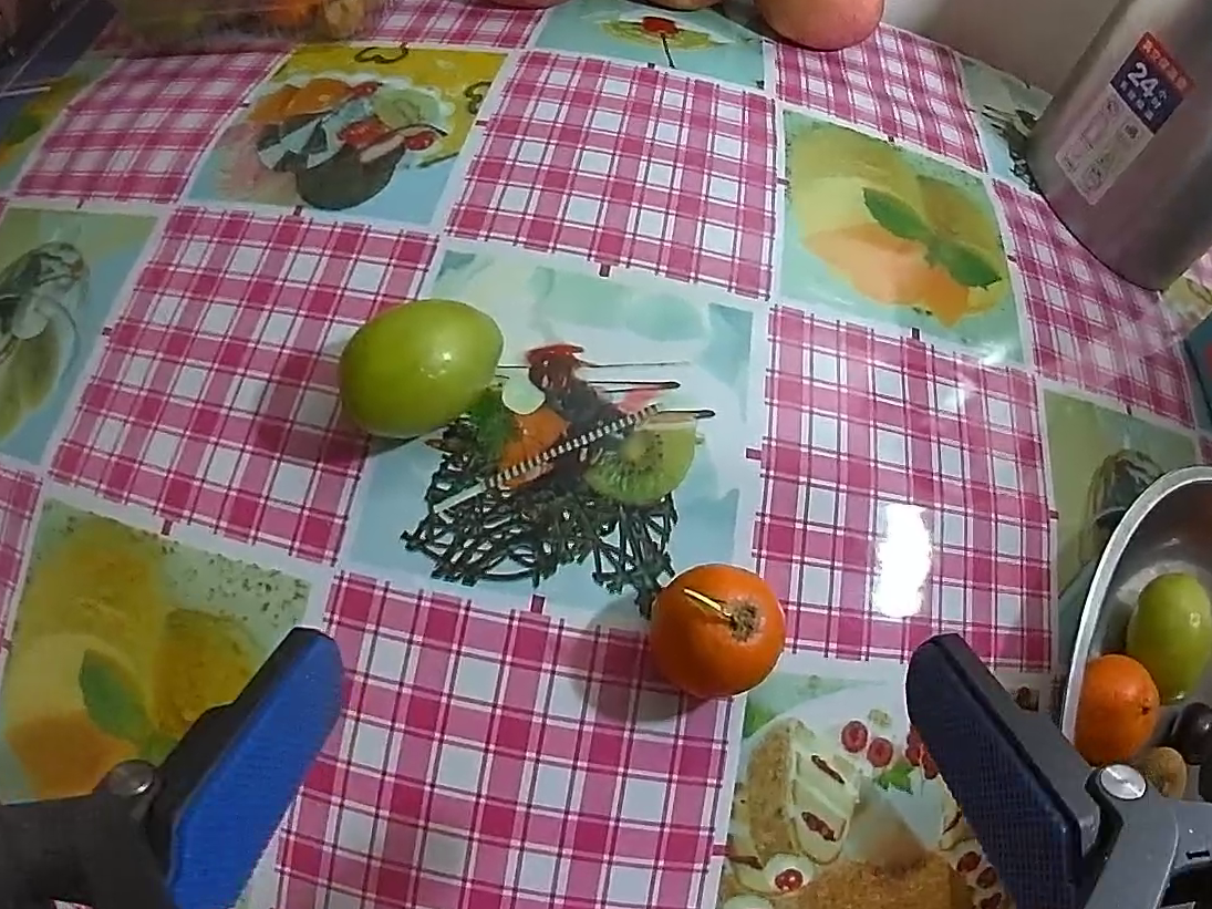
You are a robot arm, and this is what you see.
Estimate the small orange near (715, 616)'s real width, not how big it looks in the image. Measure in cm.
3.6 cm
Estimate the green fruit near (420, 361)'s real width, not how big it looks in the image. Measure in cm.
4.9 cm
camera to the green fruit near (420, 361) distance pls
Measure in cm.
18.2 cm
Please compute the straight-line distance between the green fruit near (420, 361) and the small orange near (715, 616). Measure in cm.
10.5 cm
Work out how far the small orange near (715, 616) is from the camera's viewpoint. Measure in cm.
16.7 cm
